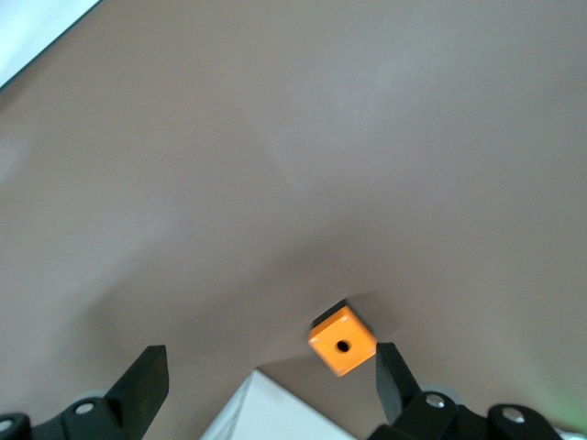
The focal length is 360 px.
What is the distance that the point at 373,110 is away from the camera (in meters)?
0.521

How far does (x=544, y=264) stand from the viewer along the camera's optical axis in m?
0.538

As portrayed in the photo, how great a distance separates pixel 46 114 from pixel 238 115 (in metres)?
0.327

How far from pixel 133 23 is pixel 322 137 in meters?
0.336

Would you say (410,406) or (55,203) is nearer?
(410,406)

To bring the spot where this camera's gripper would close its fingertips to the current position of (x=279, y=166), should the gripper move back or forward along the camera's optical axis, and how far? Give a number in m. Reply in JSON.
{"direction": "forward", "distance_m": 0.391}

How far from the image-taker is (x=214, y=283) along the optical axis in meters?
0.610

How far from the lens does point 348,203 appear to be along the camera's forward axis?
55.4cm

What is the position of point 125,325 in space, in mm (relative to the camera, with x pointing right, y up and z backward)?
(-314, -192, -649)

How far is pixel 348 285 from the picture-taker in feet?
1.911

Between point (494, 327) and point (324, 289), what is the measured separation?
28.2cm

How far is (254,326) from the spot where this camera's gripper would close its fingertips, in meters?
0.474

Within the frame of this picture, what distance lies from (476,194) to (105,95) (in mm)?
598

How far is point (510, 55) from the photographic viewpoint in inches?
19.07

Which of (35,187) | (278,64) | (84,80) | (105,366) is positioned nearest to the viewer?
(278,64)

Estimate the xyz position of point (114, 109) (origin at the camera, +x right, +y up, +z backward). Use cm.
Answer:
(-29.2, 18.0, -56.7)

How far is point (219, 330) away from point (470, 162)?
49.3cm

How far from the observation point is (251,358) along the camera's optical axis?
2.070 ft

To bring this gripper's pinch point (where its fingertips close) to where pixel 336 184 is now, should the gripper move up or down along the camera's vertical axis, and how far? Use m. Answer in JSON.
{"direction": "up", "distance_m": 0.117}

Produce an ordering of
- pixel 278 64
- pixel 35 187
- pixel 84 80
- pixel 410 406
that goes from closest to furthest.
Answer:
pixel 410 406
pixel 278 64
pixel 84 80
pixel 35 187

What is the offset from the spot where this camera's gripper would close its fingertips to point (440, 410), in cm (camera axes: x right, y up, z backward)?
(5.2, 0.6, 6.4)

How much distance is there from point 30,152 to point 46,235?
145mm

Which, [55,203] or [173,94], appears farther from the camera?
[55,203]

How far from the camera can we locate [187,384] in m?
0.659

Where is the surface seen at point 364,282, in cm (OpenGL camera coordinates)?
(11.2, -10.0, -57.8)

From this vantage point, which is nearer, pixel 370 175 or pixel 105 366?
pixel 370 175

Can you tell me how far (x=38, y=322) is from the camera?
26.38 inches
